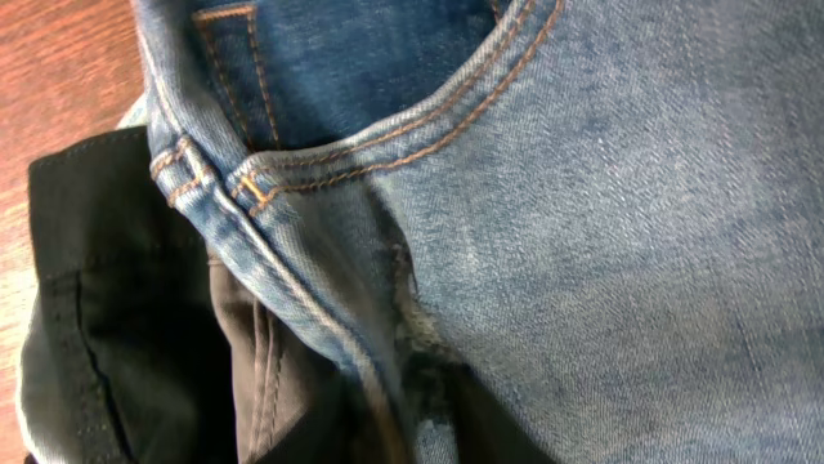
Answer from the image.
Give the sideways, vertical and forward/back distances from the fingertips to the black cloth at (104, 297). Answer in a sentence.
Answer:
The black cloth at (104, 297) is 79 millimeters left, 11 millimeters up and 18 millimeters forward.
